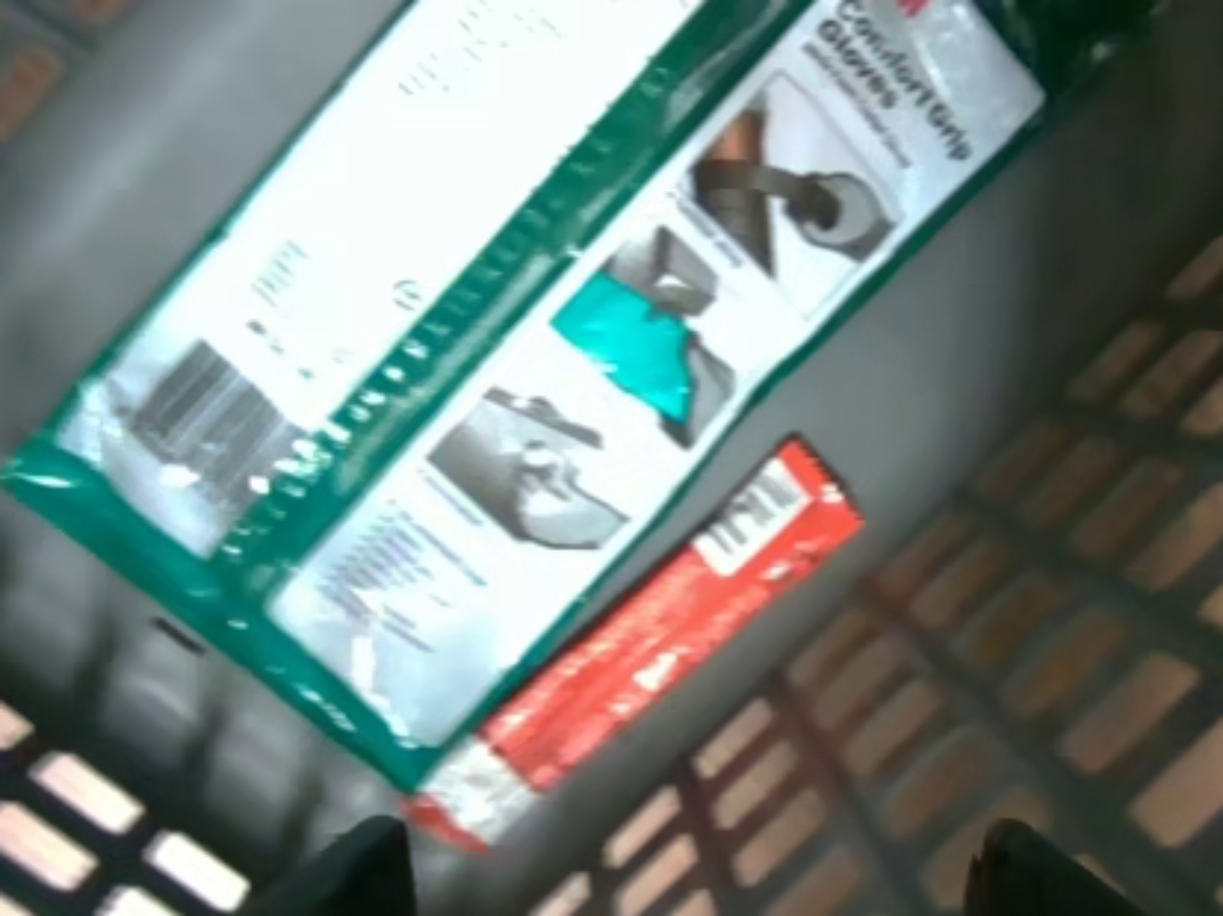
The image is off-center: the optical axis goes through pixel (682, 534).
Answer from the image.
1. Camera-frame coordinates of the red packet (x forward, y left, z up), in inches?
(10.8, 0.2, -1.3)
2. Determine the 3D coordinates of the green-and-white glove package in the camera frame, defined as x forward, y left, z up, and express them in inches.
(9.7, 1.5, 2.4)
